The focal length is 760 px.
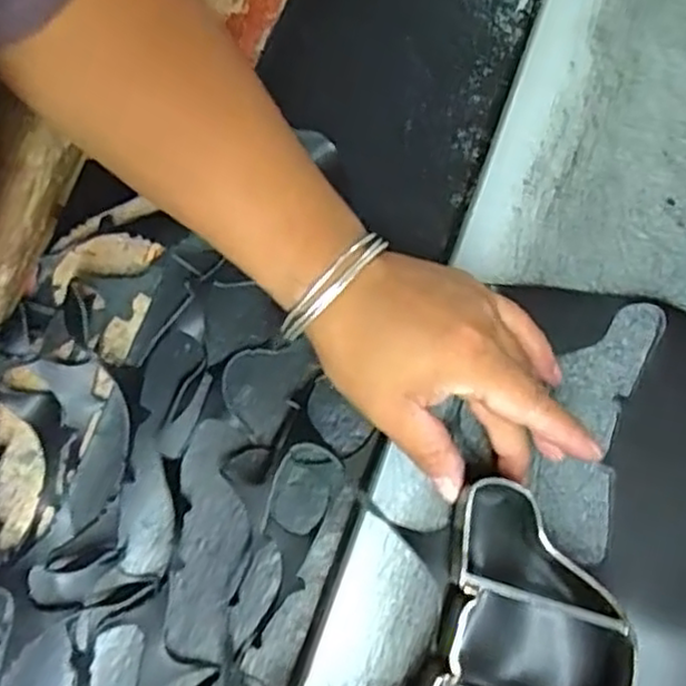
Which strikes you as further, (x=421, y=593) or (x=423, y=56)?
(x=423, y=56)

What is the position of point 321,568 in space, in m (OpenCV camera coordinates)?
(-0.011, 0.117, 0.398)

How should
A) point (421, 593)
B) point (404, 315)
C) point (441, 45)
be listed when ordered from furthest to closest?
point (441, 45) → point (421, 593) → point (404, 315)

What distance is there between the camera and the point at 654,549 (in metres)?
0.38

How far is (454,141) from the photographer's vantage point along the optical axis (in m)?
0.44

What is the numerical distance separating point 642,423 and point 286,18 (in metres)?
0.30

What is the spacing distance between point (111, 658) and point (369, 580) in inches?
5.22

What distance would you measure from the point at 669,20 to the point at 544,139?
107 millimetres

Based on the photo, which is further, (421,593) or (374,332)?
(421,593)

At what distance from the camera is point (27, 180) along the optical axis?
369mm

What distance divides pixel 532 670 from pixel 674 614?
81mm

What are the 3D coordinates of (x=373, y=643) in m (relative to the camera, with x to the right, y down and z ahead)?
(0.015, 0.142, 0.360)

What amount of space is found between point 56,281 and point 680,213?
330 millimetres

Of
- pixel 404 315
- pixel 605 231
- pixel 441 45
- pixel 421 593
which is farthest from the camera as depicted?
pixel 441 45

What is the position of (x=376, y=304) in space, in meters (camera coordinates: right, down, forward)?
(0.015, -0.017, 0.332)

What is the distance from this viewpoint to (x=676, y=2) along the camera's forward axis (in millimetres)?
426

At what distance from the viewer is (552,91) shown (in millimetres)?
414

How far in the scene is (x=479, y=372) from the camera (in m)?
0.32

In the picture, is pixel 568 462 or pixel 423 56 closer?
pixel 568 462

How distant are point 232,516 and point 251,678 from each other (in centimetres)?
8.0

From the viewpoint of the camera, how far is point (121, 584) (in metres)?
0.38

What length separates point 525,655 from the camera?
0.36m

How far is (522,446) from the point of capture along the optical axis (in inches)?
14.05
